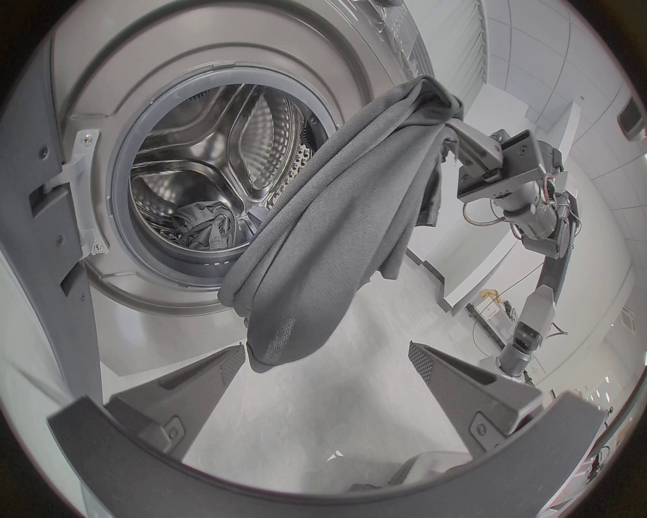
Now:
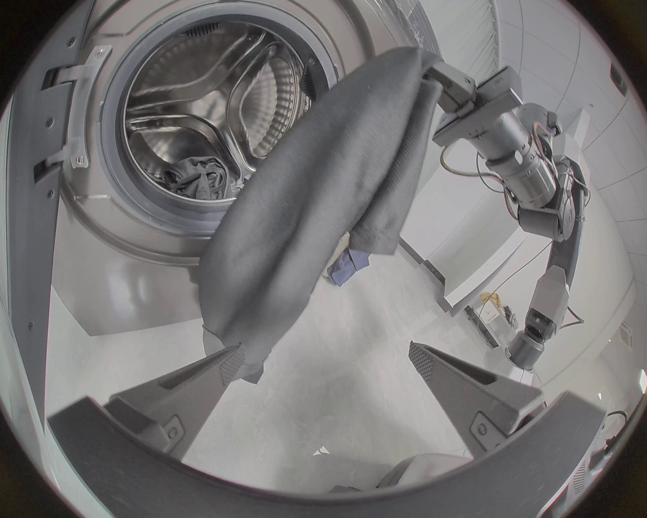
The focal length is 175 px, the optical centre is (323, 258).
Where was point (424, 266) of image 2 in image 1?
[422, 266]
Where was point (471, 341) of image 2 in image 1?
[472, 338]
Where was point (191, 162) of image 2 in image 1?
[198, 207]
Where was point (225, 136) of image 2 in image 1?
[226, 173]
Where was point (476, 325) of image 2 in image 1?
[477, 322]
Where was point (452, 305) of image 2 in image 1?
[452, 305]
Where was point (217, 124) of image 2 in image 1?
[217, 163]
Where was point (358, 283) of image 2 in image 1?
[360, 293]
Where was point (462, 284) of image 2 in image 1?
[462, 283]
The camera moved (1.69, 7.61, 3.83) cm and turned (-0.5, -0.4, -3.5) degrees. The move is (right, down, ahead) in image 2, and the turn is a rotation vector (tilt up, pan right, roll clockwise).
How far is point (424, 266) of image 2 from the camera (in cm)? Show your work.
Match in image 1: (422, 266)
Lens distortion: too large to triangulate
Estimated depth: about 235.2 cm
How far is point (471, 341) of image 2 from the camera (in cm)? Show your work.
Match in image 1: (472, 338)
Lens distortion: too large to triangulate
Estimated depth: about 139.3 cm
